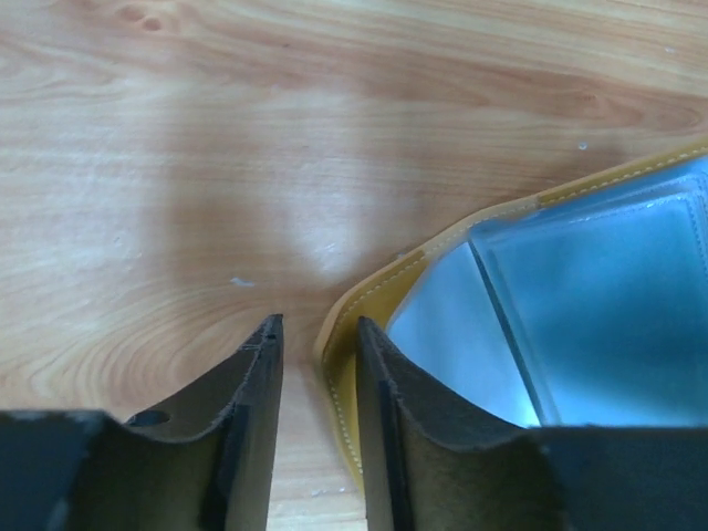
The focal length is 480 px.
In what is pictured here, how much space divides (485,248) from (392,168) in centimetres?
4.1

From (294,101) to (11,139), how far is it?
75 millimetres

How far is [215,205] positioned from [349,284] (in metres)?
0.050

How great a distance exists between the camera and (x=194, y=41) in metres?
0.125

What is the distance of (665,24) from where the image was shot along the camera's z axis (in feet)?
0.560

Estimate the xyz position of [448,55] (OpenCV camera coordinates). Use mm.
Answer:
(29, -64, 149)

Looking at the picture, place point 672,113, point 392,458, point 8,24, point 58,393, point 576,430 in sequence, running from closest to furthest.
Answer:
point 576,430, point 392,458, point 8,24, point 58,393, point 672,113

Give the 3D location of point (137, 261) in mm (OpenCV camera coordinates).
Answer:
(-63, -1, 134)

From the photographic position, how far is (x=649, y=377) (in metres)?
0.154

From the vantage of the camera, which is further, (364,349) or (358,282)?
(358,282)

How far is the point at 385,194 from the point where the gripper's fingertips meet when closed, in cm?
4.7

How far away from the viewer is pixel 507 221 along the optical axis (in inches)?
6.55

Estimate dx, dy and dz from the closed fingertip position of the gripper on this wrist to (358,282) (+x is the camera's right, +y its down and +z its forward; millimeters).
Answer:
(13, -13, 9)

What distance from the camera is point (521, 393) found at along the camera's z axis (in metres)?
0.171

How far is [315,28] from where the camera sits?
5.28 inches

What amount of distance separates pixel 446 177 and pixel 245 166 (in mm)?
65

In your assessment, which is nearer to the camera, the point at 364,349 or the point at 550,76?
the point at 364,349

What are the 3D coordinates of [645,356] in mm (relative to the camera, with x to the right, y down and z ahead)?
(90, 28, 153)

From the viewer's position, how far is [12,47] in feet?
0.367

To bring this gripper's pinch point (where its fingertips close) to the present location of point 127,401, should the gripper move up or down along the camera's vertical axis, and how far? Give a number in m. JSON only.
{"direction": "down", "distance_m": 0.023}

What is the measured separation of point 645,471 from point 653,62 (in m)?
0.185

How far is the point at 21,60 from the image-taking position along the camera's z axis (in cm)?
11.3

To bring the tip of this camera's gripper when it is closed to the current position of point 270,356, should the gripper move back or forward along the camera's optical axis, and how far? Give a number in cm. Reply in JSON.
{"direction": "back", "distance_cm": 4.2}

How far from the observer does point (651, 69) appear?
0.569 feet

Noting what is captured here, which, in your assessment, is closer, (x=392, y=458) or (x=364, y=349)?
(x=392, y=458)

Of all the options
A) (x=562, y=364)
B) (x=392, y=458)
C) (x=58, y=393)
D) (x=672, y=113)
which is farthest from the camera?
(x=672, y=113)

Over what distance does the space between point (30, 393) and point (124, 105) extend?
0.088m
